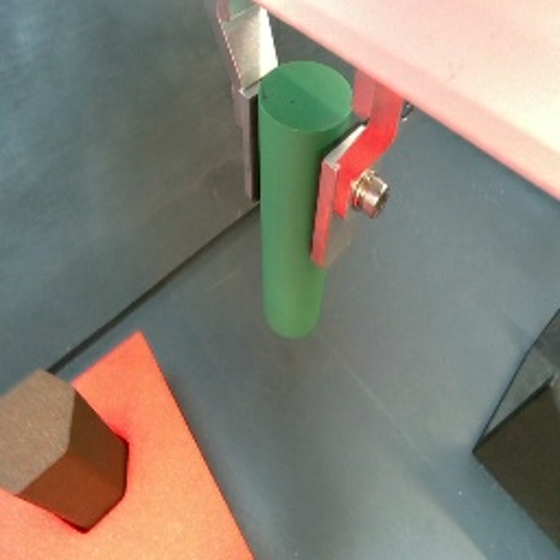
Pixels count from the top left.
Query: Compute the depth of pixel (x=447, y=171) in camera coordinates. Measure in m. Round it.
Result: 0.33 m
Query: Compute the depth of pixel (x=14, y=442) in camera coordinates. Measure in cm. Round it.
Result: 11 cm
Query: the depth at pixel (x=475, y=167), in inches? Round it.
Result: 13 in
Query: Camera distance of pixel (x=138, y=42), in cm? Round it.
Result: 24 cm
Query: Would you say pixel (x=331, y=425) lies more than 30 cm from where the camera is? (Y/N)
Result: N
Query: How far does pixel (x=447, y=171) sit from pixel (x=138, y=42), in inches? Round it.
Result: 11 in
